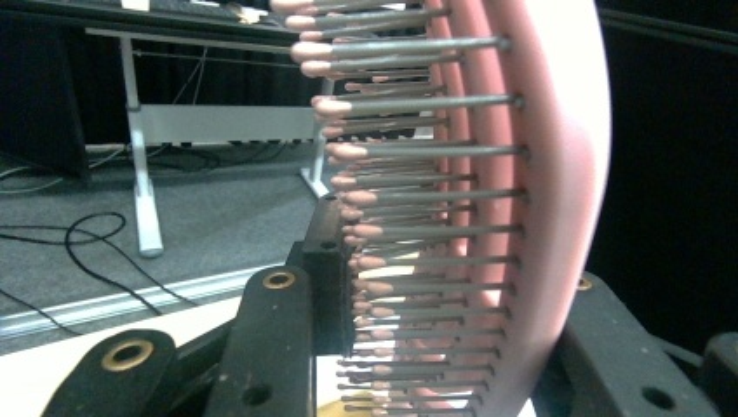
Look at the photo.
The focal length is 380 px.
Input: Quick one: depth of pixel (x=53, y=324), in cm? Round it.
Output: 101
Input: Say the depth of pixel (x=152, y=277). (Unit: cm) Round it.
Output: 122
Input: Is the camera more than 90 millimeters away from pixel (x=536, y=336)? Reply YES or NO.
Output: NO
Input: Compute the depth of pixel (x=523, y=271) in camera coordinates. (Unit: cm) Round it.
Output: 6
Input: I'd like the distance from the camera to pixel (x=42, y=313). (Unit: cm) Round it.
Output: 103
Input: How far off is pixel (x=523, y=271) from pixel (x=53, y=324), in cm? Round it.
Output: 133
